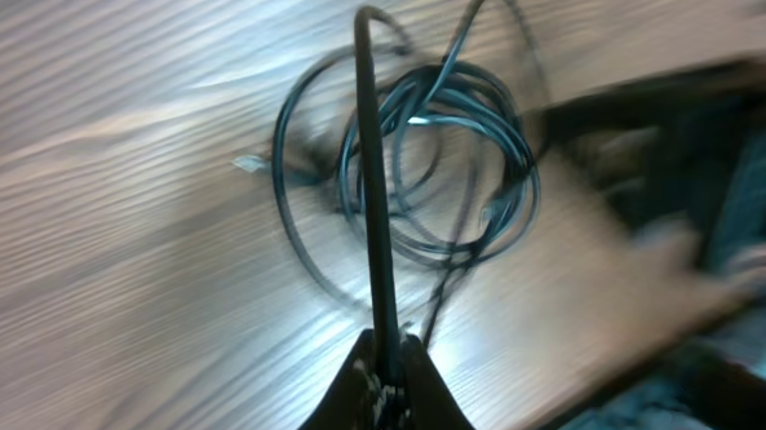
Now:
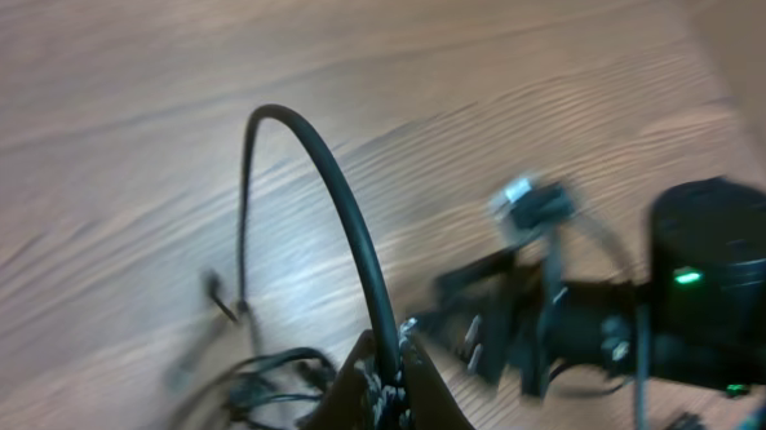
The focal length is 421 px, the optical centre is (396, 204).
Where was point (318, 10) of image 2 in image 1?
out of view
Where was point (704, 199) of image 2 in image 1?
moved
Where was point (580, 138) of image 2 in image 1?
out of view
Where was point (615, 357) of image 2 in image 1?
moved
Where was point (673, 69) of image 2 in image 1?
out of view
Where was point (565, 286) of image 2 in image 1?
moved
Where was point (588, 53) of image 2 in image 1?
out of view
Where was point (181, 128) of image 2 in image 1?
out of view
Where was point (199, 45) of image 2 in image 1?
out of view
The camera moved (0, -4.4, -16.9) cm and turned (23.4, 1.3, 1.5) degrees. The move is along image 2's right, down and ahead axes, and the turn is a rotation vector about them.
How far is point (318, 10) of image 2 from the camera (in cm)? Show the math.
Same point in image 1: out of view, so can't triangulate
Depth ~ 52.2 cm
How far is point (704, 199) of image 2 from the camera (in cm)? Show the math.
Same point in image 1: it moved, so can't triangulate
Depth ~ 20.8 cm
